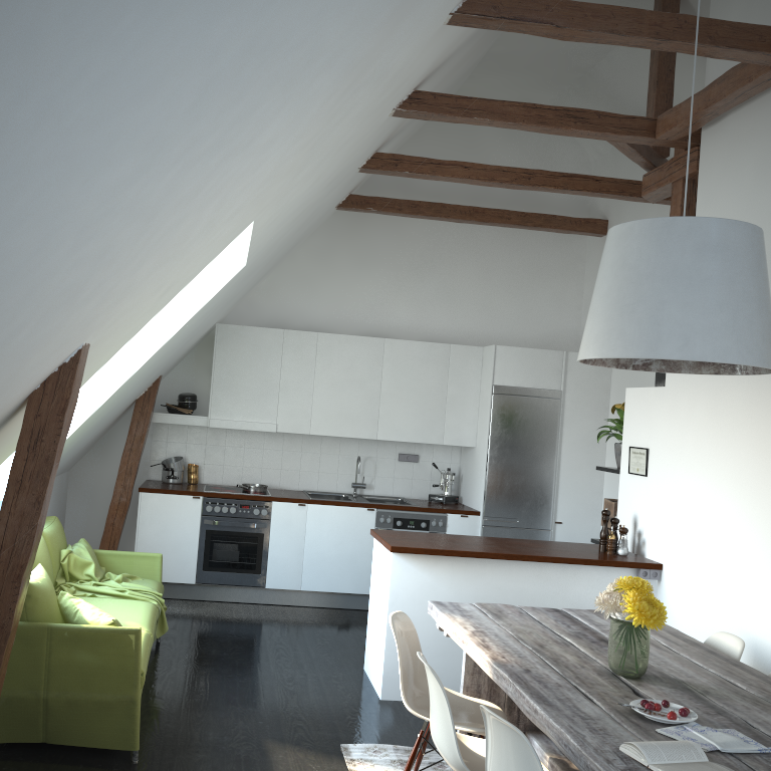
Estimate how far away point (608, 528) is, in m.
5.732
